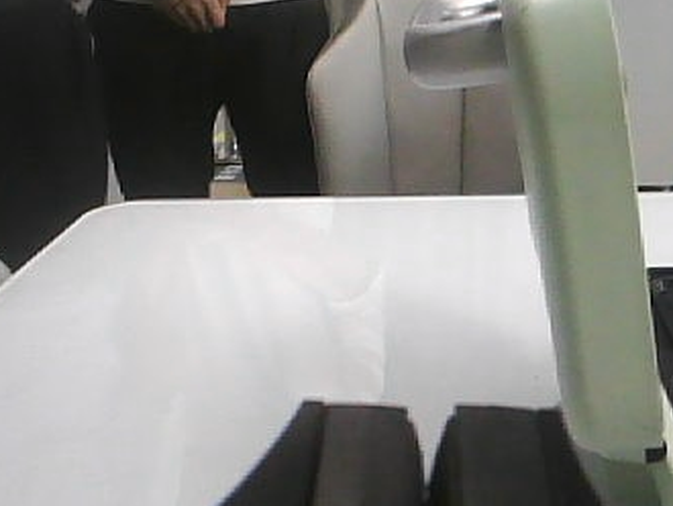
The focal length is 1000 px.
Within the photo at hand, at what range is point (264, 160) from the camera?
1.629 meters

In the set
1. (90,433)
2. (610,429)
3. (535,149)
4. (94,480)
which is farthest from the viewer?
(90,433)

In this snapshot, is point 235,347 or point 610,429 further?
point 235,347

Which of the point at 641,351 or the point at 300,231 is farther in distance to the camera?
the point at 300,231

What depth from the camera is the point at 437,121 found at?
1.624 meters

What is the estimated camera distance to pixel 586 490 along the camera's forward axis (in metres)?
0.095

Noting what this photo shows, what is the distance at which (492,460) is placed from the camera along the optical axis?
100mm

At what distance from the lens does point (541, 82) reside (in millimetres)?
297

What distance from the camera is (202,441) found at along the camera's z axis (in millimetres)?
541

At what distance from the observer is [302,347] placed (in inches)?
25.32

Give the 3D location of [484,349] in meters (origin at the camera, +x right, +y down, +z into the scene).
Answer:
(0.093, 0.061, 0.625)

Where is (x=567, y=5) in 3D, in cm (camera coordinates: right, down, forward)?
(6.9, -7.5, 29.6)

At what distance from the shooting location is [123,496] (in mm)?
497

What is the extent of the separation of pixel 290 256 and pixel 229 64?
2.718 ft

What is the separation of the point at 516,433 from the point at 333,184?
1477mm

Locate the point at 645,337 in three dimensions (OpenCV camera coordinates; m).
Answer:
(0.100, 0.027, 0.316)

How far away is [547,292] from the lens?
33.6 cm

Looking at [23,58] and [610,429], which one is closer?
[610,429]

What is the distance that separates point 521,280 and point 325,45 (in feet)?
3.125

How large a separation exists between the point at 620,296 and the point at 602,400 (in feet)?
0.127

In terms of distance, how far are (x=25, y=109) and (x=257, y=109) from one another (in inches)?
17.32

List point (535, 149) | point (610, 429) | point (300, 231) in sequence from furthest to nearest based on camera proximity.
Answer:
point (300, 231) → point (610, 429) → point (535, 149)

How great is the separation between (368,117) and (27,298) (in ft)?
2.992
